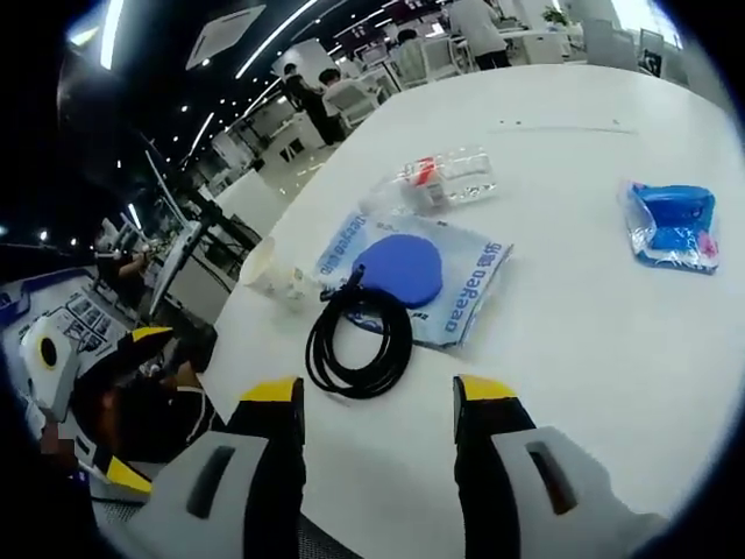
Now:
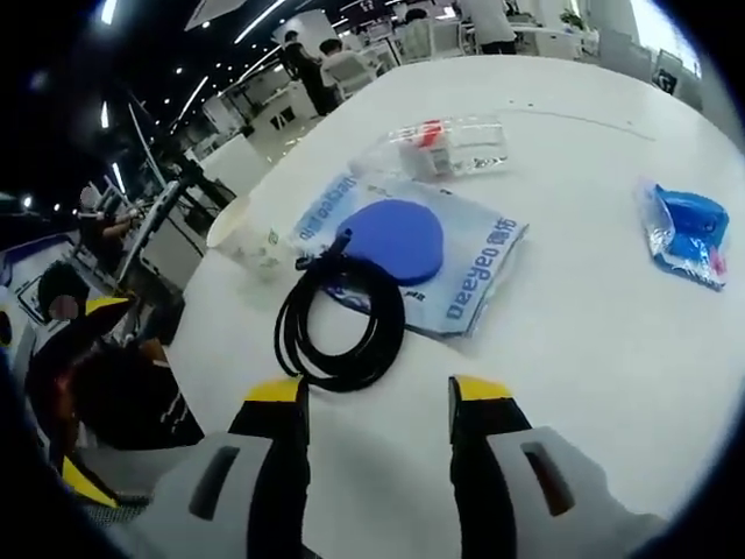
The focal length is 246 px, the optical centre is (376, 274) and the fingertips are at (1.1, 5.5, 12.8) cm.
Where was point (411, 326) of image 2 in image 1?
[417, 341]
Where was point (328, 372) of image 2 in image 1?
[349, 382]
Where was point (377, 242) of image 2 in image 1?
[387, 274]
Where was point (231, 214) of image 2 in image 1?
[259, 255]
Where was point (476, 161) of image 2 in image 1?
[468, 189]
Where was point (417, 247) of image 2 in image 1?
[420, 275]
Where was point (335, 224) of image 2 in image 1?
[351, 259]
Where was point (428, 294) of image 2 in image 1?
[431, 313]
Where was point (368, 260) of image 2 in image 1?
[380, 289]
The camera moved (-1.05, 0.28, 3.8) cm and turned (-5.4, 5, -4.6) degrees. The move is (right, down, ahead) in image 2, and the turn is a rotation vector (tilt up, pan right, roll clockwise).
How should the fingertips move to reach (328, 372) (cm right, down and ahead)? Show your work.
In image 1: (349, 382)
Lens distortion: too large to triangulate
Estimated depth ≈ 16.4 cm
Right of the camera ≈ -3.4 cm
Down from the camera ≈ 7.0 cm
Offset = (right, down, depth) − fingertips = (-3.4, 7.0, 16.4) − (1.1, 5.5, 12.8) = (-4.5, 1.5, 3.6) cm
Between the fingers? no
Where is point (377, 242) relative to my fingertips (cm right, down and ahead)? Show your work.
In image 1: (387, 274)
Lens distortion: too large to triangulate
Estimated depth ≈ 20.6 cm
Right of the camera = (x − centre x) × depth ÷ focal length = (377 − 376) × 20.6 ÷ 246 = 0.1 cm
Down from the camera = (y − centre y) × depth ÷ focal length = (242 − 274) × 20.6 ÷ 246 = -2.7 cm
Offset = (right, down, depth) − fingertips = (0.1, -2.7, 20.6) − (1.1, 5.5, 12.8) = (-1.0, -8.2, 7.8) cm
Between the fingers? no
